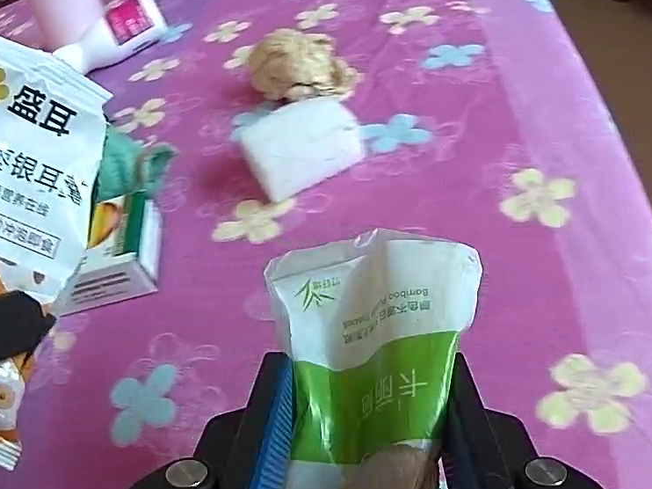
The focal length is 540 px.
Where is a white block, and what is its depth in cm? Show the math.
Position in the image: (306, 142)
Edge pixels: (251, 169), (354, 117)
Apparent size = sqrt((354 - 251)^2 + (169 - 117)^2) = 115 px
Real size: about 6.0 cm
Depth = focal length * real size / apparent size = 540 * 6.0 / 115 = 28.2 cm
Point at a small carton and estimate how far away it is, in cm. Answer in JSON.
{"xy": [116, 269], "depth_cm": 24.5}
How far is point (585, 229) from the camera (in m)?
0.242
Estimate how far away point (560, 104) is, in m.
0.307
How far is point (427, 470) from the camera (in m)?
0.096
